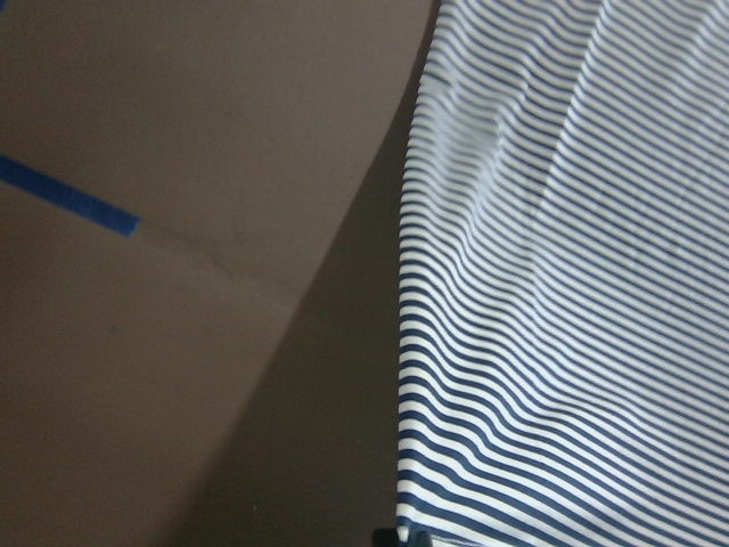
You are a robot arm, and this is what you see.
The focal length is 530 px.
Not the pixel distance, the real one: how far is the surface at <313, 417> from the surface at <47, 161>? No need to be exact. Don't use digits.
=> One hundred sixty-six millimetres.
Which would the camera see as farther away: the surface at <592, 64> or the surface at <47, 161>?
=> The surface at <592, 64>.
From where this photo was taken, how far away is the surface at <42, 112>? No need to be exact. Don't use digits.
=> Two hundred thirty millimetres.
